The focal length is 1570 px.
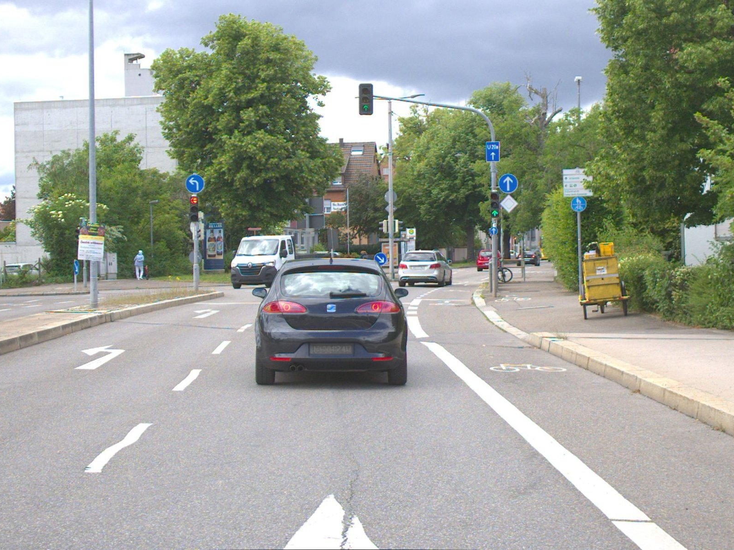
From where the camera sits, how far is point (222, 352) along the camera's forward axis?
24.2 metres

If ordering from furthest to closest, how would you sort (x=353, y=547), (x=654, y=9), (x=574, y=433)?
(x=654, y=9) → (x=574, y=433) → (x=353, y=547)

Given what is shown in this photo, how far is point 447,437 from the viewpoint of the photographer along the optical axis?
13320 millimetres

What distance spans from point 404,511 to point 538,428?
15.5 ft

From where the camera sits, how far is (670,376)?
1777 centimetres

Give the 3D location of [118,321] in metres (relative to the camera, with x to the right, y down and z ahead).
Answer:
(-5.07, 0.95, 31.98)

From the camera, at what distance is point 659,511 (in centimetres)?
975

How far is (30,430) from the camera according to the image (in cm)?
1380

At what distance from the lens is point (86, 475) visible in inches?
425

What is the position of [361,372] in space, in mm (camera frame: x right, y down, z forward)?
(-54, 1030, 16751)

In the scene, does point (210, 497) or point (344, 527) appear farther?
point (210, 497)

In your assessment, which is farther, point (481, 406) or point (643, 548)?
point (481, 406)

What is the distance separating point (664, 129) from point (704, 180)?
3.98 feet

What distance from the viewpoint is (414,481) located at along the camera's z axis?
11.0 metres

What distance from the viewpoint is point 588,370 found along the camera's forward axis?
20.8 meters

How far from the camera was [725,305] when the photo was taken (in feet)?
83.7

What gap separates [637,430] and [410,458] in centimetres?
270

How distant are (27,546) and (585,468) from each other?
4798 mm

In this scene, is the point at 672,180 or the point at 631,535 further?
the point at 672,180

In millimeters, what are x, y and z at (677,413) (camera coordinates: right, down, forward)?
(3018, 1340, 15344)

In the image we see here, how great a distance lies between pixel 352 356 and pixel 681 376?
149 inches

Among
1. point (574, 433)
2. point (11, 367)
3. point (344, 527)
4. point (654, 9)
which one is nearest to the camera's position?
point (344, 527)

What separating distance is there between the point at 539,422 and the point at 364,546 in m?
6.40
